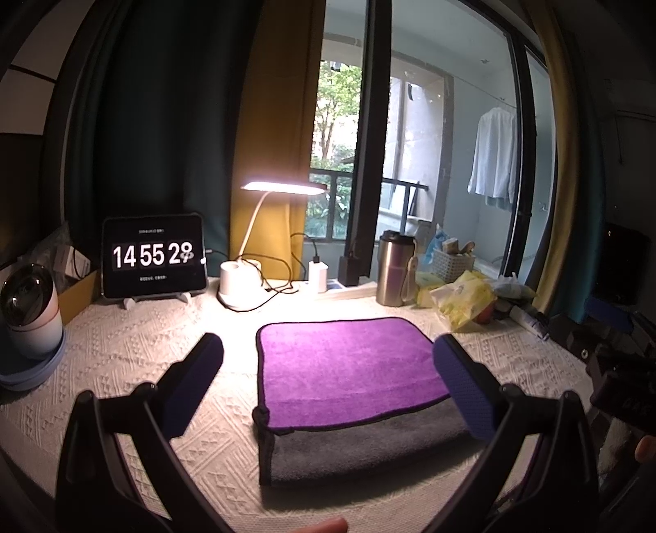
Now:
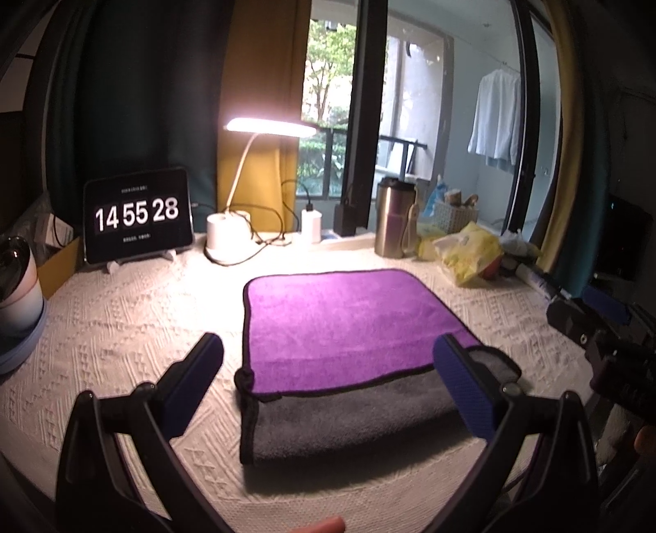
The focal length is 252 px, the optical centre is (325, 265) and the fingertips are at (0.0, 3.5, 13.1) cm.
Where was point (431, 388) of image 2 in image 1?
[423, 424]
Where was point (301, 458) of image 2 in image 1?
[311, 480]
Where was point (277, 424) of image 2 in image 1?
[291, 454]
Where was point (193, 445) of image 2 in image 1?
[216, 470]
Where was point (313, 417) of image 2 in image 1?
[322, 448]
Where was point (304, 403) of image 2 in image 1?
[313, 436]
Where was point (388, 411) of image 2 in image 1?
[385, 443]
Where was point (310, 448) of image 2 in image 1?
[319, 472]
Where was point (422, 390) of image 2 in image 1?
[415, 426]
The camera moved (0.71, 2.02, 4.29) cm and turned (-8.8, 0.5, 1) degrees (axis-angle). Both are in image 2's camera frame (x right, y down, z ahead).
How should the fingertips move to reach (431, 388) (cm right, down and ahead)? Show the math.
In image 1: (423, 424)
Lens distortion: too large to triangulate
Estimated depth: about 21.4 cm
Right of the camera: about 10.6 cm
Down from the camera: about 12.3 cm
From the fingertips = (right, down, depth) - fingertips = (10.6, 12.3, 21.4) - (0.0, 3.5, 13.1) = (10.6, 8.8, 8.3) cm
Would the fingertips close on that exact spot? no
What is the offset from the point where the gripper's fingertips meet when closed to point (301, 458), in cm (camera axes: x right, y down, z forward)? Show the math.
In image 1: (311, 480)
Lens distortion: too large to triangulate
Estimated depth: about 14.4 cm
Right of the camera: about -1.8 cm
Down from the camera: about 14.1 cm
From the fingertips = (right, down, depth) - fingertips = (-1.8, 14.1, 14.4) - (0.0, 3.5, 13.1) = (-1.8, 10.6, 1.3) cm
Would the fingertips close on that exact spot? no
